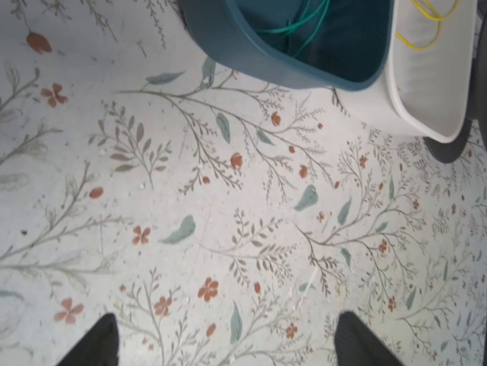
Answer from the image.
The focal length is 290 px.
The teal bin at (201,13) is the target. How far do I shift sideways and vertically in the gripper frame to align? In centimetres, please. Left by 1.3 cm, up by 8.3 cm.
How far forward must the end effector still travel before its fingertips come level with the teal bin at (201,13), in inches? Roughly 5.3 in.
